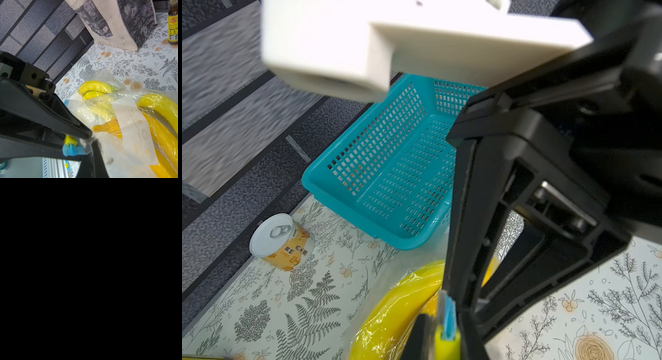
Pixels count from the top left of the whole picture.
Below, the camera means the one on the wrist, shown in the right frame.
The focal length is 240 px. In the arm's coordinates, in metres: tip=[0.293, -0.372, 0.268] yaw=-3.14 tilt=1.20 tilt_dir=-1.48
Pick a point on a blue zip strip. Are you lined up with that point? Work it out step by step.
Blue zip strip: at (449, 316)
Going straight down, the gripper lands at: (439, 323)
Offset right in the picture ≈ 0.007 m
Offset up in the picture ≈ -0.002 m
Picture right, in the arm's axes = (cos(yaw), sin(yaw)) = (cos(-3.14), sin(-3.14)) = (-1.000, -0.002)
Picture up, in the arm's axes = (-sin(yaw), cos(yaw)) = (0.002, -1.000)
Move = offset right · picture right + offset up · picture up = 0.007 · (-1.000, -0.002) + (-0.002) · (0.002, -1.000) = (-0.007, 0.002) m
Target = tip + move = (0.293, -0.372) + (-0.007, 0.002) = (0.286, -0.370) m
Distance to move = √((-0.007)² + 0.002²) = 0.007 m
Lined up (within 0.02 m)? 0.007 < 0.02, so yes
